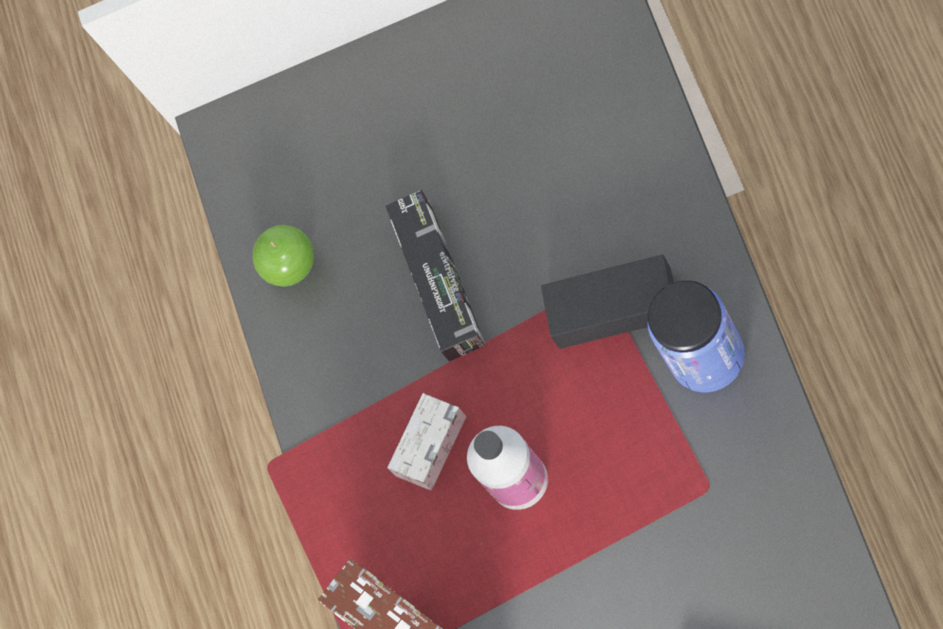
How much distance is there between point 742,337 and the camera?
327.7 centimetres

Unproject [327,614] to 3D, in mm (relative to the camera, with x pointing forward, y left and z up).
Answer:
(4241, 212, -442)

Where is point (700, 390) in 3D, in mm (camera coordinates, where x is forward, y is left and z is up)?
(3256, -260, -86)

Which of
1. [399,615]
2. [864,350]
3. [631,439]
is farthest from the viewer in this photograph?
[864,350]

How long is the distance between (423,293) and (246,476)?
42.12 inches

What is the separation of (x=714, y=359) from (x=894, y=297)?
3.501 feet

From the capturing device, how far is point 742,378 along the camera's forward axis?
3.261m

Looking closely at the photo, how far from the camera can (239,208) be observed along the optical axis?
3.495m

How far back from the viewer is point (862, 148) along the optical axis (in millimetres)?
4269

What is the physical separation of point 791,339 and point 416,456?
1.061 metres

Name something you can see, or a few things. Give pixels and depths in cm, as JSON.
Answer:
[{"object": "bottle", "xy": [507, 467], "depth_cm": 317.0}, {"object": "jar", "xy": [695, 336], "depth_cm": 313.0}]

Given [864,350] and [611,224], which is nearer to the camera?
[611,224]

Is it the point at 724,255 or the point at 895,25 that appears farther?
the point at 895,25

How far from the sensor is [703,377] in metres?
3.211

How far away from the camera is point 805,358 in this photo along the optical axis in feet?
13.728

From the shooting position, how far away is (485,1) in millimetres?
3503

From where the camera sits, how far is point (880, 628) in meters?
3.127

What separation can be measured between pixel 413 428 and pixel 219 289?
1218 millimetres
